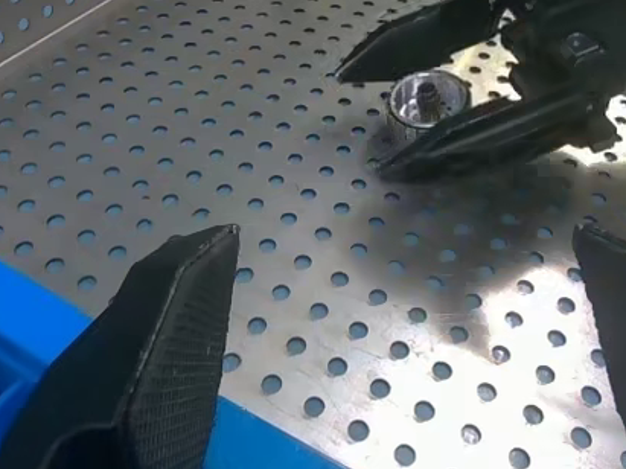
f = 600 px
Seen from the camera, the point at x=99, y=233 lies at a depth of 223 mm.
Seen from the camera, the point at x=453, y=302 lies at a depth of 206 mm.
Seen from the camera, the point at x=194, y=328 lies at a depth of 83 mm.
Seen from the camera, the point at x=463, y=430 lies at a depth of 178 mm.
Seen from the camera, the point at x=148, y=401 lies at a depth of 67 mm.
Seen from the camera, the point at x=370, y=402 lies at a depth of 183 mm.
